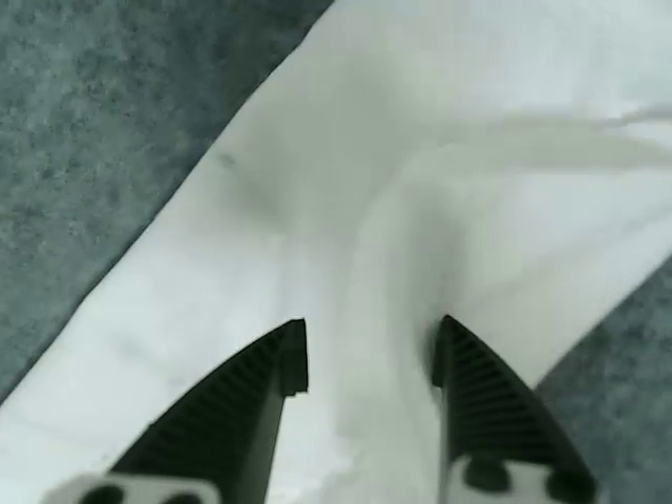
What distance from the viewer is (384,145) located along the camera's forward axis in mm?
151

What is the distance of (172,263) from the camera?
0.550ft

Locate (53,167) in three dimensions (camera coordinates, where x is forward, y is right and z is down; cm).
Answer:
(16.2, -9.6, -2.9)

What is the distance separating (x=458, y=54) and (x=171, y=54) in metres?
0.088

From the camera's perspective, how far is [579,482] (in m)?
0.073

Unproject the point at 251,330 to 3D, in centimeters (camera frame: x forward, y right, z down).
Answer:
(17.2, -3.0, 2.8)

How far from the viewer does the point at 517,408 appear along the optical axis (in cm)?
9.2

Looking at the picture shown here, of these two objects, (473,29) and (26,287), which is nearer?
(473,29)

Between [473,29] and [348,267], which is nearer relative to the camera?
[473,29]

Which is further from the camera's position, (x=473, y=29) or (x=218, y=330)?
(x=218, y=330)

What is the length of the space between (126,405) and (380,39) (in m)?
0.161

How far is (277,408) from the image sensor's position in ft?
0.372

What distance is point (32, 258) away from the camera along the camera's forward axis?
171 millimetres

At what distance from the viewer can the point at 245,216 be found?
16.1 centimetres

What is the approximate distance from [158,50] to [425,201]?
9.6 cm

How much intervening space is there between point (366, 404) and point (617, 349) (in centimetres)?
8.9

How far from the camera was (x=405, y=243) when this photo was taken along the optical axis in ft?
0.487

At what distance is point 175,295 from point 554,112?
0.458 feet

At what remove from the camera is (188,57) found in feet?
0.488

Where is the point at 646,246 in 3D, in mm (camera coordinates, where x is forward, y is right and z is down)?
(154, 101, -2)

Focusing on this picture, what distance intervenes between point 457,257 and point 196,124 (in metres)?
0.093
